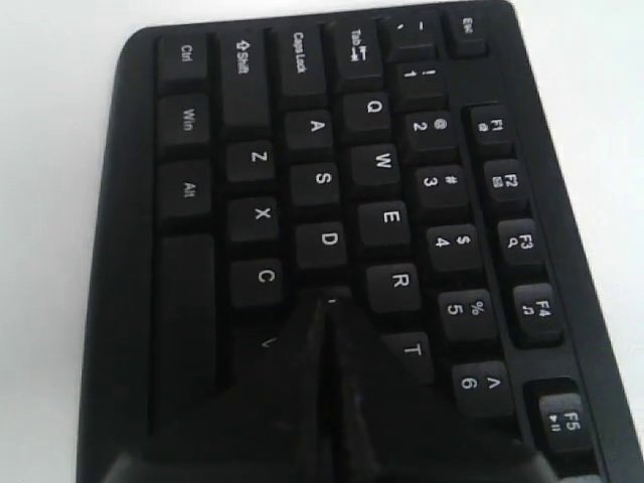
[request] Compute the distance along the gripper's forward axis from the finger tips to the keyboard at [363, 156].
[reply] 4.8 centimetres.
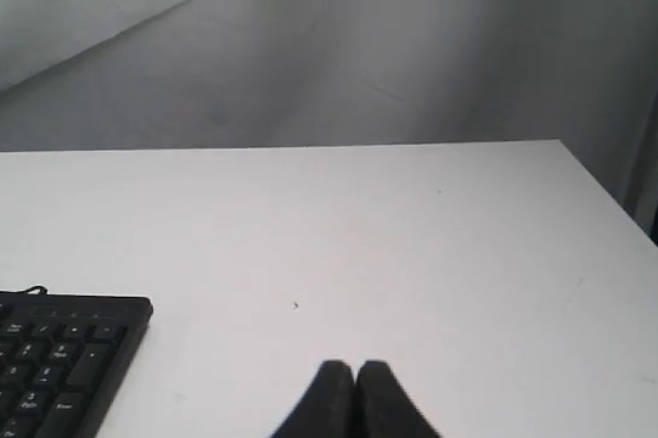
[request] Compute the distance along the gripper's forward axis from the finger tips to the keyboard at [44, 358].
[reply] 21.5 centimetres.
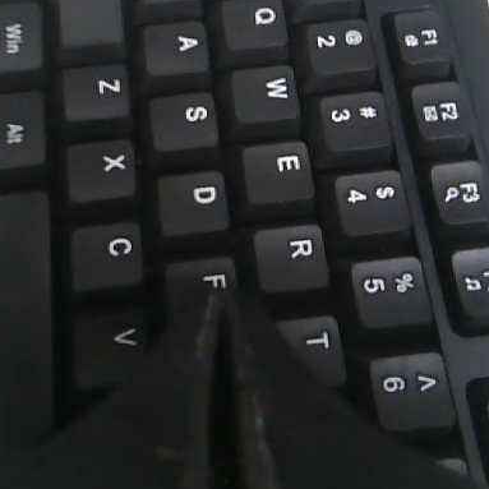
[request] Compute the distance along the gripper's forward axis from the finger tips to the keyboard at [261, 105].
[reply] 3.8 centimetres.
